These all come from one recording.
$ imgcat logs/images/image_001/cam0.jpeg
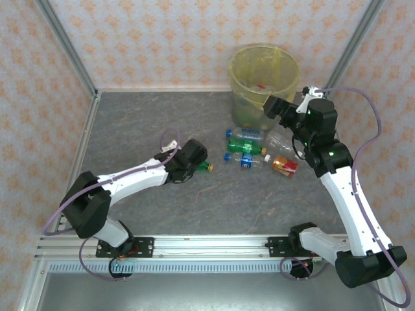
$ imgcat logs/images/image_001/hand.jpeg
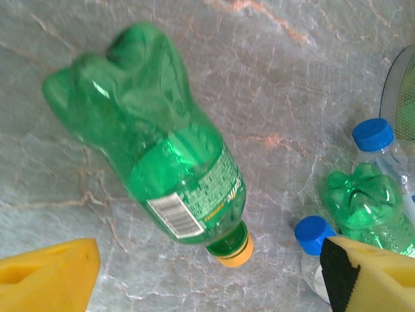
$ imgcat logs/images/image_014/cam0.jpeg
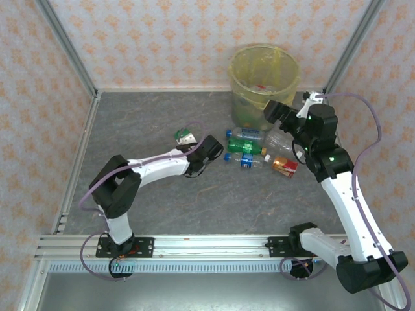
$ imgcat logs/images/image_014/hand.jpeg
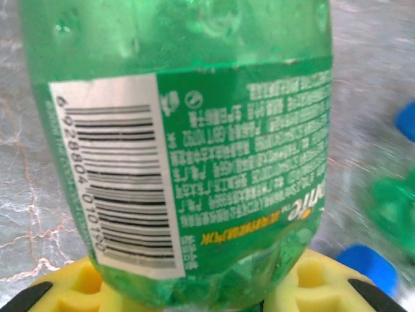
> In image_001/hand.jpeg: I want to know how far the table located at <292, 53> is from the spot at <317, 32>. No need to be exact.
~4 centimetres
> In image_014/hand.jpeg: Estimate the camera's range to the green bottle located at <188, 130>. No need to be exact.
~4 centimetres
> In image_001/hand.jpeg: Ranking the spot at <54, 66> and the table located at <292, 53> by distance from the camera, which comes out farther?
the table located at <292, 53>
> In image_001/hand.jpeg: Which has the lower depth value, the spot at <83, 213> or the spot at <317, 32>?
the spot at <83, 213>
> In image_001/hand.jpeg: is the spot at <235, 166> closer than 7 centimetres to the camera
no
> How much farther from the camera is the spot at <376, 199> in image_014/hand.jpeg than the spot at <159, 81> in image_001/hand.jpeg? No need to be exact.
7 centimetres
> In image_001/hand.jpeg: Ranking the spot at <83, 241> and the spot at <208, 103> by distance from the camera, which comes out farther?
the spot at <208, 103>
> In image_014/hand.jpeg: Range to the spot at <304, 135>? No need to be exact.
~5 centimetres
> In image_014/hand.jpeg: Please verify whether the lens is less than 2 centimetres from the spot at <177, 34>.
no
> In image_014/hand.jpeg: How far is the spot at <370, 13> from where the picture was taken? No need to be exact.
~21 centimetres
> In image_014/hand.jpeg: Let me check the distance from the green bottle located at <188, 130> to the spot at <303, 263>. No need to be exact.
~5 centimetres
